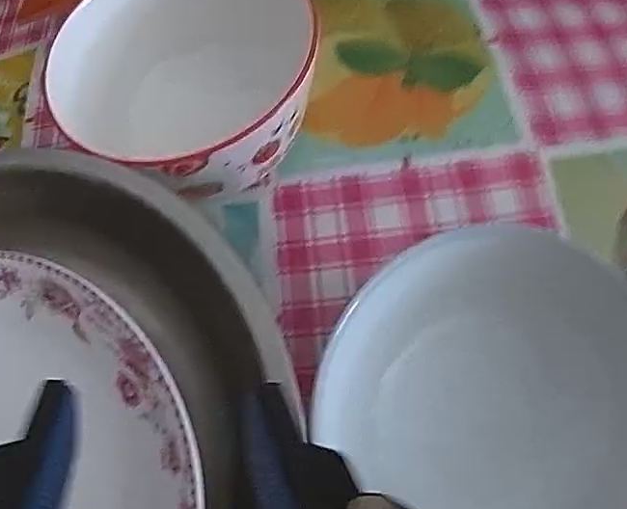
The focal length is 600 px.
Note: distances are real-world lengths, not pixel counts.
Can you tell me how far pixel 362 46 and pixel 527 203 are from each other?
0.11m

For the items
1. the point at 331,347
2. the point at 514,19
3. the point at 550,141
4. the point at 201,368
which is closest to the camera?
the point at 331,347

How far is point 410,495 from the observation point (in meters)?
0.18

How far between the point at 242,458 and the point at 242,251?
10.0 cm

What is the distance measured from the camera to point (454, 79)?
27.1 cm

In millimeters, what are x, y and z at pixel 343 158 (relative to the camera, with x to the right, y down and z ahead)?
(14, -42, 262)

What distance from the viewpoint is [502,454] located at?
0.18 m

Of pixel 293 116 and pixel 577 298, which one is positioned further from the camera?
pixel 293 116

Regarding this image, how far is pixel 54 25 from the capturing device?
1.035 ft

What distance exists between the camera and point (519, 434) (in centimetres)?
18.6

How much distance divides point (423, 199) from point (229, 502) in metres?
0.15

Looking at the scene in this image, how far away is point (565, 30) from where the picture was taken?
10.96 inches

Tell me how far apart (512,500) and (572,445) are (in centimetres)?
2.6

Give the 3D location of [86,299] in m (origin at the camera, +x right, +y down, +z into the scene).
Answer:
(-0.074, 0.015, 0.183)

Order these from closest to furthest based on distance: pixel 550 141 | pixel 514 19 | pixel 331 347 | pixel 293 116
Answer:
pixel 331 347 < pixel 293 116 < pixel 550 141 < pixel 514 19

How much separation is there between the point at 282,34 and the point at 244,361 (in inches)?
5.52

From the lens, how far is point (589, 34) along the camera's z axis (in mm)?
276

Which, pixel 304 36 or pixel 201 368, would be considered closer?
pixel 201 368

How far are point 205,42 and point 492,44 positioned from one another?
14.4 cm

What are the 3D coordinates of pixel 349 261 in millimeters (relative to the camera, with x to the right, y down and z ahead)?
(15, 3, 243)

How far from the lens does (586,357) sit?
182 millimetres

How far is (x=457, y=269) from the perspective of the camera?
0.622 ft

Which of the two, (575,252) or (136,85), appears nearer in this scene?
(575,252)
